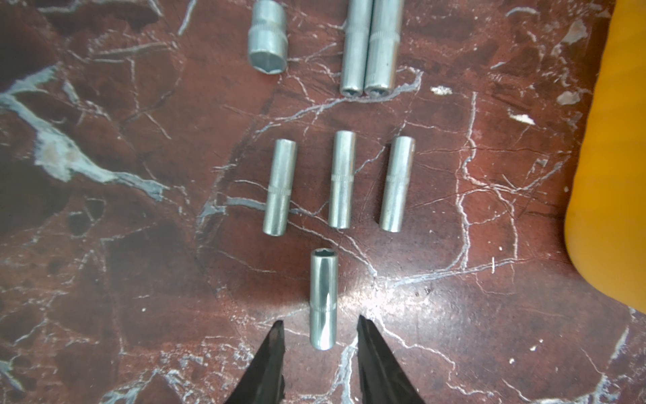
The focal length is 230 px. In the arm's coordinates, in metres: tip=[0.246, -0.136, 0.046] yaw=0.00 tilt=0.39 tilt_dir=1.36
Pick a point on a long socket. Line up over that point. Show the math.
Long socket: at (323, 300)
Where the gripper would land: (318, 301)
Gap right in the picture: about 0.003 m
Gap up in the picture: about 0.001 m
Picture right, in the arm's axes = (cos(yaw), sin(yaw)) = (cos(0.00), sin(0.00)) = (1.000, 0.000)
Picture up, in the arm's axes = (-sin(yaw), cos(yaw)) = (0.000, 1.000)
Move = gap right * picture right + gap up * picture up = 0.003 * (1.000, 0.000) + 0.001 * (0.000, 1.000) = (0.003, 0.001) m
Target = tip + move = (0.246, -0.136) + (0.003, 0.001) = (0.249, -0.135) m
Distance to move = sqrt(0.003^2 + 0.001^2) = 0.003 m
Lined up to begin with (within 0.02 m)? 0.003 < 0.02, so yes
